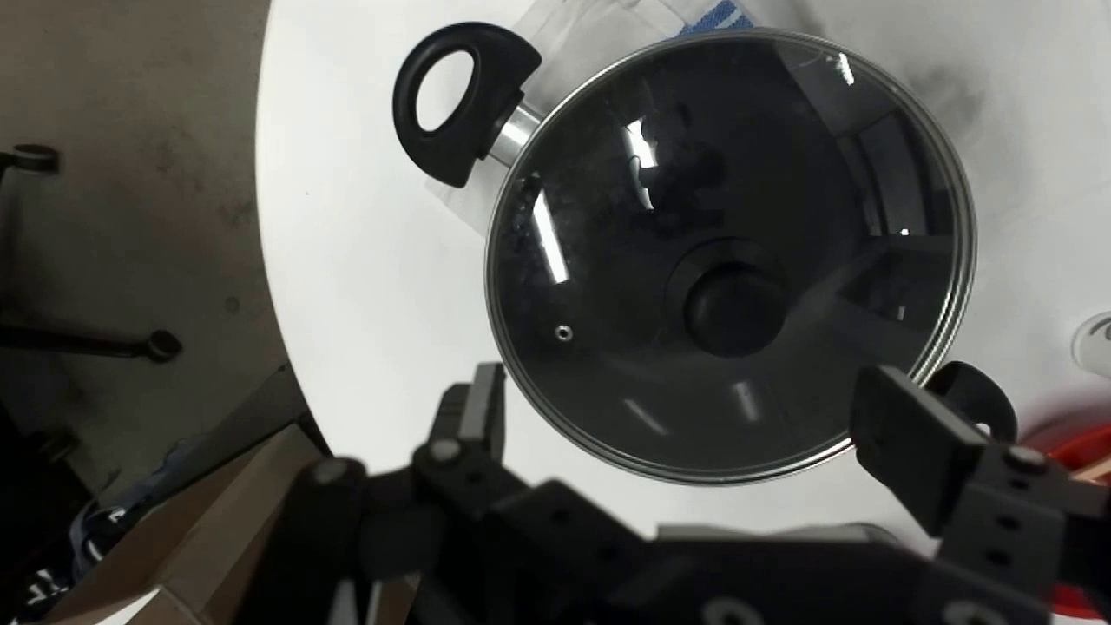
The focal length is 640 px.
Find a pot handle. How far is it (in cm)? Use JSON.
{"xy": [445, 148], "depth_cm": 32.1}
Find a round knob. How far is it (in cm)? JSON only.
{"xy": [734, 311], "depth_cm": 28.3}
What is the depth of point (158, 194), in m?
1.13
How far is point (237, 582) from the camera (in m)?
0.58
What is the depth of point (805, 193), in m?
0.31
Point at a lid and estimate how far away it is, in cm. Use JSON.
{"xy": [731, 240], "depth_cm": 30.4}
